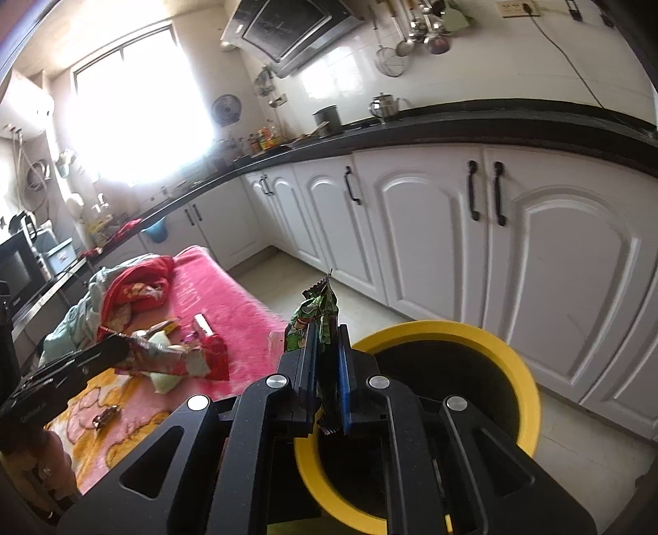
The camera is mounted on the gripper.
1. Which is nearer to the camera, would you say: the point near (311, 315) or the spot at (402, 74)?
The point near (311, 315).
2. Give the depth of the red wrapper near (173, 358) relative to the camera. Give it in inches.
Around 5.9 inches.
3. Is the spot at (390, 416) less than 1 inch out from the lens? Yes or no?
No.
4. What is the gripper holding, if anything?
A crumpled, shiny green and dark wrapper
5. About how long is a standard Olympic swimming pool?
50 metres
6. The spot at (357, 306) and the spot at (468, 145): which is further from the camera?
The spot at (357, 306).
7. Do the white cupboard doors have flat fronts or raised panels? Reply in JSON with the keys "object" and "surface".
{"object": "white cupboard doors", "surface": "raised panels"}
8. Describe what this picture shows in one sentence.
A black gripper holds a crumpled wrapper near a yellow-rimmed bin in a kitchen with white cupboards, a dark worktop and a pink cloth with wrappers lying on it.
